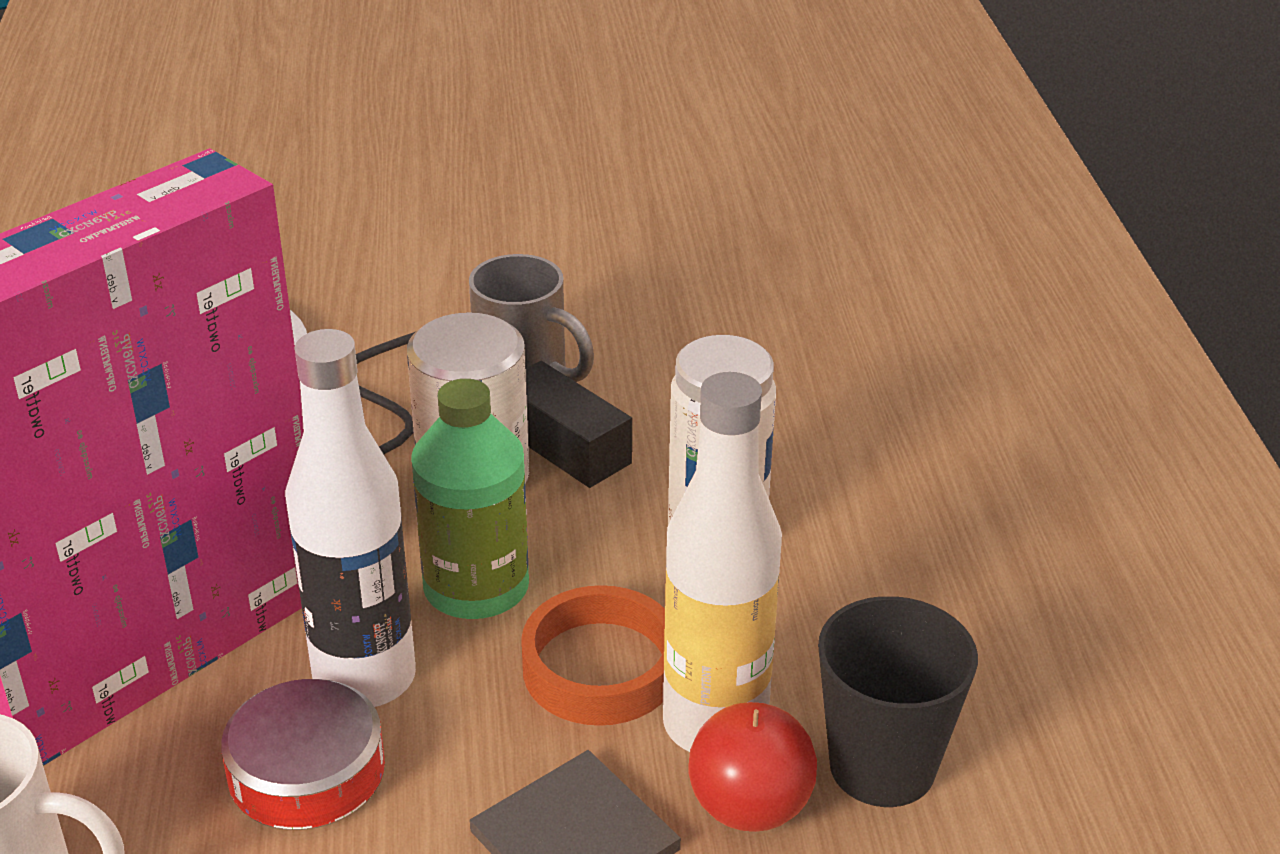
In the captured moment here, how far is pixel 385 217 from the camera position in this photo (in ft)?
4.747

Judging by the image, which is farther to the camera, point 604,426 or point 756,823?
point 604,426

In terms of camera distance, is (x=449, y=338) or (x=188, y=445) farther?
(x=449, y=338)

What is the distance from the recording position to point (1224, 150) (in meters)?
3.018

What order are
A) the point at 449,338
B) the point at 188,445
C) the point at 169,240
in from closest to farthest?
the point at 169,240 → the point at 188,445 → the point at 449,338

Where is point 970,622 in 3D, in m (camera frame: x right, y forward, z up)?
(0.200, 1.067, -0.119)

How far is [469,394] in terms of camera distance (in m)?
1.004

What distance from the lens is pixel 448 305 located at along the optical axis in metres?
1.342

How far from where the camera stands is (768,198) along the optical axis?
147.7cm

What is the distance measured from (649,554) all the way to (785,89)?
669mm

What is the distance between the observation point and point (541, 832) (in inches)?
36.35

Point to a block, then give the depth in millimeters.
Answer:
(575, 426), 1155 millimeters

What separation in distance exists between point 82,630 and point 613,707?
0.292m

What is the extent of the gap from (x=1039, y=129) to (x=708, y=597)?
825mm

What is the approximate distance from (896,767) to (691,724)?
4.57 inches

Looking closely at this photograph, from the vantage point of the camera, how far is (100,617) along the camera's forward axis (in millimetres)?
953

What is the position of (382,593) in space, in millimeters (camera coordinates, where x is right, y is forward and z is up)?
(-141, 963, -91)

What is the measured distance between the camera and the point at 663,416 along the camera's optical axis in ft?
4.040
